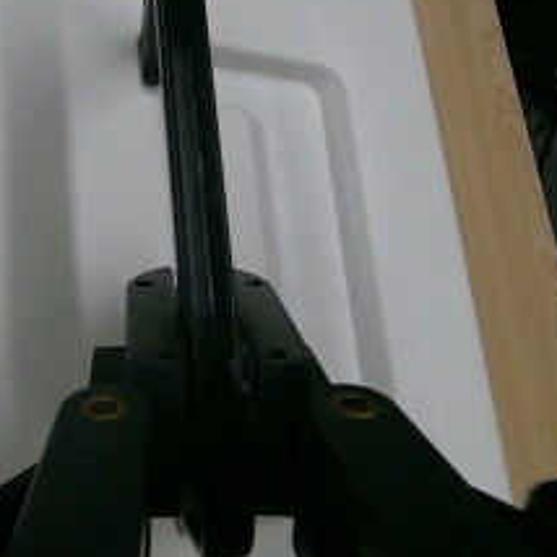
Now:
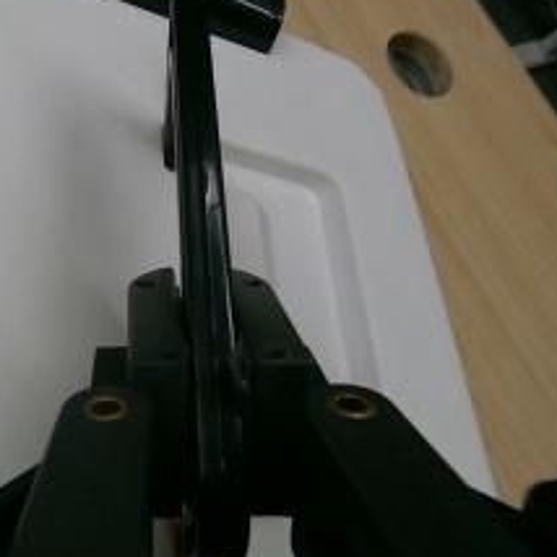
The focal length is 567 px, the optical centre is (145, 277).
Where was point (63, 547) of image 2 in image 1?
on the gripper
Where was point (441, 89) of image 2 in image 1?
out of view
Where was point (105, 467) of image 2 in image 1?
on the gripper
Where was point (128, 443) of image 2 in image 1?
on the gripper
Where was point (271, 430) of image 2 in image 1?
on the gripper
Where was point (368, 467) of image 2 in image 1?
on the gripper
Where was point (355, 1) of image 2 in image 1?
hidden
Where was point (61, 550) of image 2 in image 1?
on the gripper
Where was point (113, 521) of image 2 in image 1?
on the gripper
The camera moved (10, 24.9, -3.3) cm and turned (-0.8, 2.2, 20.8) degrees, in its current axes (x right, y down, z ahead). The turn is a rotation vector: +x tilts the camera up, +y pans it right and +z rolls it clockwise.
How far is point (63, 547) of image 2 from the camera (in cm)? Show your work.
Same point in image 1: it moves with the camera, so can't triangulate
Depth by eye ≈ 5.1 cm
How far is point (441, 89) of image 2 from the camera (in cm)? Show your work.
Same point in image 1: out of view, so can't triangulate
Depth by eye ≈ 36.5 cm
